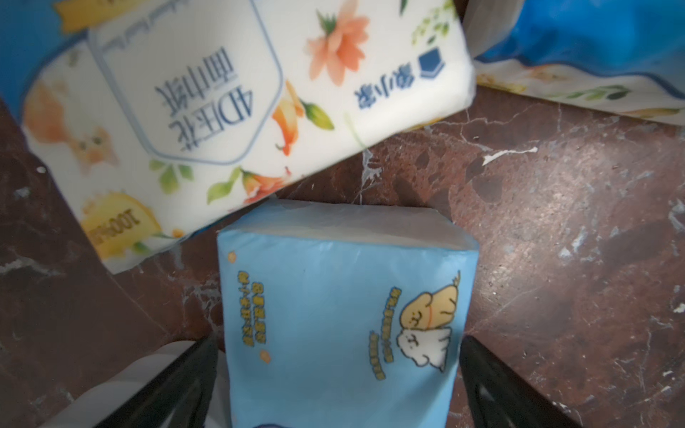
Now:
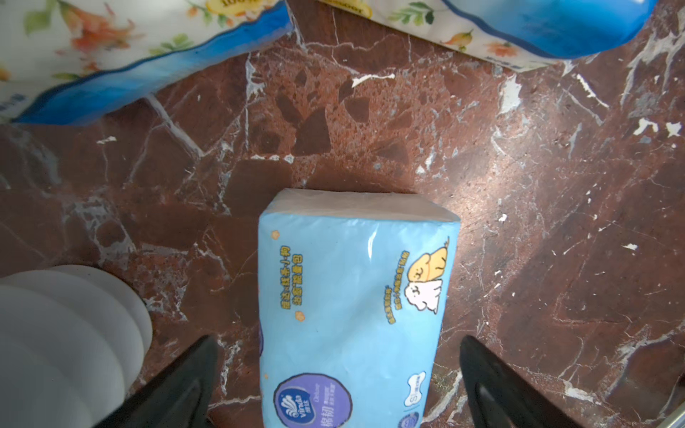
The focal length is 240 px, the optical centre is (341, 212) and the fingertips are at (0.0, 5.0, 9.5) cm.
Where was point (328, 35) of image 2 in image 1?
[457, 113]
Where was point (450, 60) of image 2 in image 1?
[615, 125]
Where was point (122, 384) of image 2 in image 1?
out of view
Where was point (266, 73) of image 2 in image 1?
[384, 157]
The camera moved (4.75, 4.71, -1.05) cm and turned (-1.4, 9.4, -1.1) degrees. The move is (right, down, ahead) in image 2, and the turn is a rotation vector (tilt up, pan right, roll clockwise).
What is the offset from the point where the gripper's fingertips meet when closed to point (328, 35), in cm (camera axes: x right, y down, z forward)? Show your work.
In image 1: (457, 113)
Lens distortion: small
Corrected for the turn = (457, 113) rotated by (1.4, -9.4, 1.1) degrees = (414, 114)
Shift in x = 414 − 328 = 86 px
Pixels from centre = 414 − 341 = 73 px
Depth = (focal length × move right − pixels from centre × move ahead) ÷ shift = (240 × 4.75 − 73 × (-1.05)) ÷ 86 = (1140 − (-76.65)) ÷ 86 = 1216.65 ÷ 86 = 14.1 cm
Right of the camera ≈ -0.8 cm
Down from the camera ≈ -9.7 cm
From the fingertips = (right, down, depth) − fingertips = (-0.8, -9.7, 14.1) − (0.0, 5.0, 9.5) = (-0.8, -14.7, 4.6) cm
Between the fingers? no
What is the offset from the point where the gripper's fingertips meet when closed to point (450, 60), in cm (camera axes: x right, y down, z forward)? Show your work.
In image 1: (615, 125)
Lens distortion: small
Corrected for the turn = (615, 125) rotated by (1.4, -9.4, 1.1) degrees = (541, 136)
Shift in x = 541 − 450 = 91 px
Pixels from centre = 541 − 341 = 200 px
Depth = (focal length × move right − pixels from centre × move ahead) ÷ shift = (240 × 4.75 − 200 × (-1.05)) ÷ 91 = (1140 − (-210)) ÷ 91 = 1350 ÷ 91 = 14.8 cm
Right of the camera ≈ 6.8 cm
Down from the camera ≈ -8.8 cm
From the fingertips = (right, down, depth) − fingertips = (6.8, -8.8, 14.8) − (0.0, 5.0, 9.5) = (6.8, -13.8, 5.3) cm
Between the fingers? no
